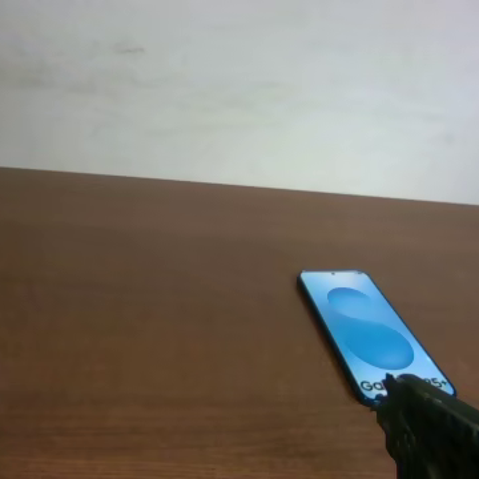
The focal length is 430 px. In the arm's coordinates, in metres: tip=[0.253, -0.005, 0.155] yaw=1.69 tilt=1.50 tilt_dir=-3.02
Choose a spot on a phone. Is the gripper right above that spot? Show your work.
Phone: at (378, 347)
Where the gripper would land: below the picture
Error right in the picture ≈ 0.165 m
Error up in the picture ≈ 0.194 m
Picture right, in the arm's axes = (cos(yaw), sin(yaw)) = (cos(1.69), sin(1.69)) = (-0.119, 0.993)
Picture up, in the arm's axes = (-sin(yaw), cos(yaw)) = (-0.993, -0.119)
Move = error right × picture right + error up × picture up = 0.165 × (-0.119, 0.993) + 0.194 × (-0.993, -0.119) = (-0.212, 0.141) m
Goal = tip + move = (0.253, -0.005) + (-0.212, 0.141) = (0.041, 0.136) m
Distance to move = √((-0.212)² + 0.141²) = 0.255 m
Lined up (within 0.02 m)? 0.255 ≥ 0.02, so no
